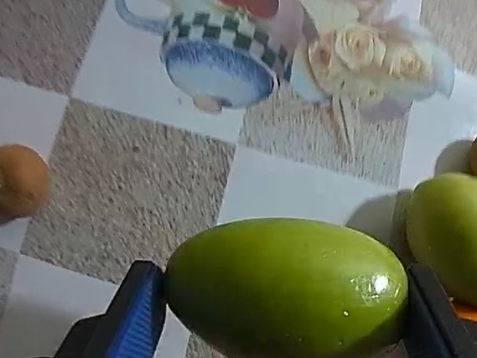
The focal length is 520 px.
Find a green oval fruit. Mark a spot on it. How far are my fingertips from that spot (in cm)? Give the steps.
Where the fingertips would meet: at (274, 270), depth: about 13.1 cm
Green oval fruit: at (287, 297), depth: about 10.4 cm
Ahead = object depth - fingertip depth = 10.4 - 13.1 = -2.7 cm
Right of the fingertips: about 0.3 cm
Down from the fingertips: about -0.1 cm
Straight-line distance = sqrt(ahead^2 + right^2 + down^2) = sqrt((-2.7)^2 + 0.3^2 + (-0.1)^2) = 2.7 cm
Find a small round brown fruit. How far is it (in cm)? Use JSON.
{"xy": [12, 175], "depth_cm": 15.3}
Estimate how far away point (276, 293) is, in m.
0.104
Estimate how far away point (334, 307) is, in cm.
10.4
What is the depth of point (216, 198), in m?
0.188
